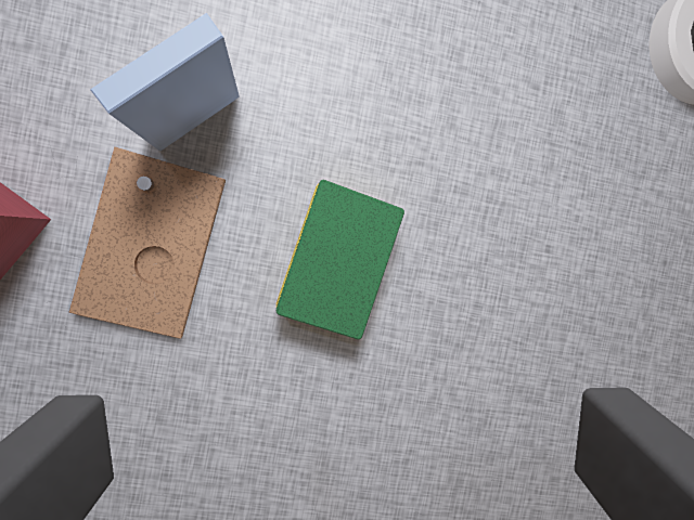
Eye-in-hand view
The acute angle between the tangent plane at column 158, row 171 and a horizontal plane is 0°.
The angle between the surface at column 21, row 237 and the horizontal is 90°.
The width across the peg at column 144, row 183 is 0.8 centimeters.
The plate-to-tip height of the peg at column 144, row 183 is 0.7 centimeters.
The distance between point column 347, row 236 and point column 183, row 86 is 12.4 centimeters.
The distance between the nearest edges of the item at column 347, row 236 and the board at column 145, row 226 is 5.4 centimeters.
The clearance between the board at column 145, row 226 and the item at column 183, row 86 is 0.6 centimeters.
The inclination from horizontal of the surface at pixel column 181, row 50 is 0°.
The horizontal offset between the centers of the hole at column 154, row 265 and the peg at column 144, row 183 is 5.2 centimeters.
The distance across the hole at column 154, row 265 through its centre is 2.5 centimeters.
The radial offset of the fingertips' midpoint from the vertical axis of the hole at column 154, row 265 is 9.5 centimeters.
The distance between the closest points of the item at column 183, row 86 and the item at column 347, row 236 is 7.7 centimeters.
